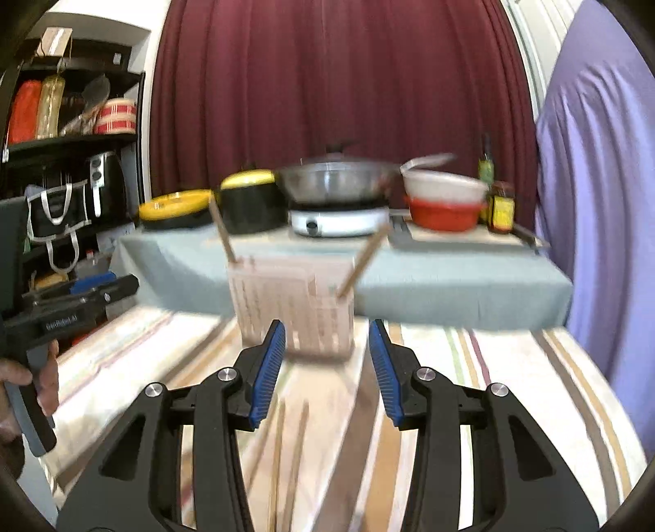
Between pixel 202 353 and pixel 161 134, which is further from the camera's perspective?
pixel 161 134

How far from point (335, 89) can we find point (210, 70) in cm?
65.8

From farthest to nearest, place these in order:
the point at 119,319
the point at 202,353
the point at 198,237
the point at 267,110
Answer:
the point at 267,110
the point at 198,237
the point at 119,319
the point at 202,353

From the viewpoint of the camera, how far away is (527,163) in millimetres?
592

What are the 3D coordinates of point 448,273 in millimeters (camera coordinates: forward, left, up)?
(445, -229, -17)

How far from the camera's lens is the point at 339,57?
0.735 meters

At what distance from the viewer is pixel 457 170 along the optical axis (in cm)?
83.1

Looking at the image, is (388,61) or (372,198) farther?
(388,61)

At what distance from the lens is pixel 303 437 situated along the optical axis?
0.752 feet

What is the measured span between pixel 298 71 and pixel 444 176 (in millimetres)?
743

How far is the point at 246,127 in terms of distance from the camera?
0.957 m

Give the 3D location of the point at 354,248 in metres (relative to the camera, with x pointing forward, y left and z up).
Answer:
(0.547, -0.057, 0.035)

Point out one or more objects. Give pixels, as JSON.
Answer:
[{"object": "shelf", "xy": [70, 139]}]

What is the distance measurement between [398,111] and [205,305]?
92.2 cm

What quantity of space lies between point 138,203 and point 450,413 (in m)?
1.320

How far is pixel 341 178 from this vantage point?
0.485 metres

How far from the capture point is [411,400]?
2.86 inches

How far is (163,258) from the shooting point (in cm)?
61.1
